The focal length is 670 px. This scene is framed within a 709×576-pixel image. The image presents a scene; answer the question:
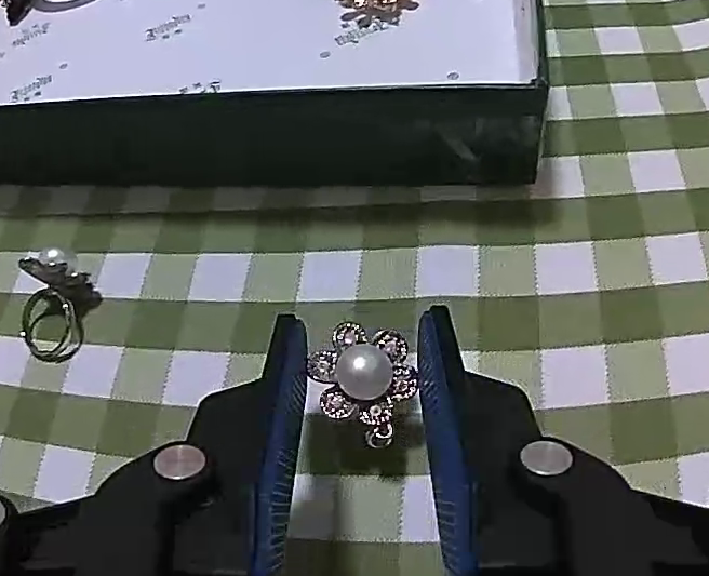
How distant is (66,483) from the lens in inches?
5.63

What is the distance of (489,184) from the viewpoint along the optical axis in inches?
6.67

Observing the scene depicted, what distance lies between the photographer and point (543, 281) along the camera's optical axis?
15.4 centimetres

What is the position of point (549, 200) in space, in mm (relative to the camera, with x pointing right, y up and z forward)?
(51, 22, 166)

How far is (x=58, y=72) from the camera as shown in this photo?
228 mm

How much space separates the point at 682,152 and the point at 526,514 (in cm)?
13.2

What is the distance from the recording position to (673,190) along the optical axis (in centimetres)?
16.1

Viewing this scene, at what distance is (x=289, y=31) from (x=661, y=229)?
0.459 feet

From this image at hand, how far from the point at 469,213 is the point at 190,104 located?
0.247 ft

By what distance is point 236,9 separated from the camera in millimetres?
230

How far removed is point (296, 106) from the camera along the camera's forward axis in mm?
151

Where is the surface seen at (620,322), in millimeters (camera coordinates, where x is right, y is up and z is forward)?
(61, -10, 145)

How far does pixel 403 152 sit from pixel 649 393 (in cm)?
8.2

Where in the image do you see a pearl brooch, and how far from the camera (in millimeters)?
[361, 376], 126 millimeters

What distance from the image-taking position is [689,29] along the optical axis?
0.192 m

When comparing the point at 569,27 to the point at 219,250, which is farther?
the point at 569,27

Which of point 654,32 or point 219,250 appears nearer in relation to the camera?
point 219,250

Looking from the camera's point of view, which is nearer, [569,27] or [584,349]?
[584,349]
